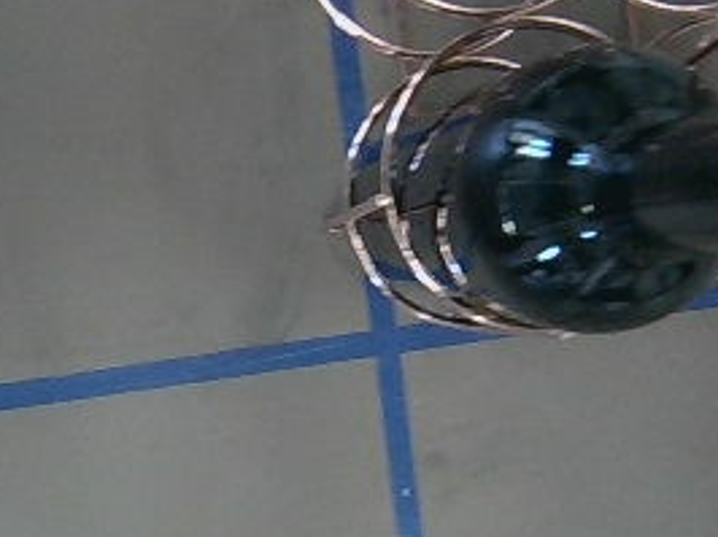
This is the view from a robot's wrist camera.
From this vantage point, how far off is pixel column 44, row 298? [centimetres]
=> 44.6
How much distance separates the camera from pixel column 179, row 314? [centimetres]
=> 45.5
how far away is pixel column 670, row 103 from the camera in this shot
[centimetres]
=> 30.5
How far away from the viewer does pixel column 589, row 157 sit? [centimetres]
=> 29.5
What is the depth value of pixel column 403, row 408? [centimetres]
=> 47.0
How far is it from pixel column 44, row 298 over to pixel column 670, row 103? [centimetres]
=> 23.8
